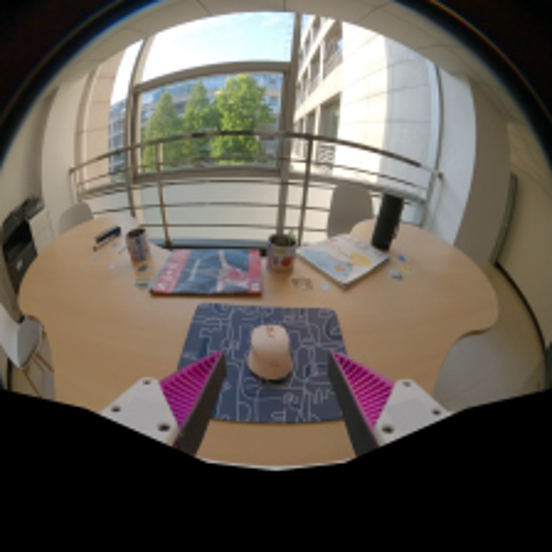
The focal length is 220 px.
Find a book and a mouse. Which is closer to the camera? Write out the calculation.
Book: pixel (186, 272), depth ≈ 53.7 cm
Mouse: pixel (269, 358), depth ≈ 31.7 cm
Depths: 31.7 < 53.7
Answer: mouse
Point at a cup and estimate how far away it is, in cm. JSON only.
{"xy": [136, 240], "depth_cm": 53.2}
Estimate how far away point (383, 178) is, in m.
1.783
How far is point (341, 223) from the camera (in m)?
1.411
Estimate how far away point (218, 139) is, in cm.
150.5
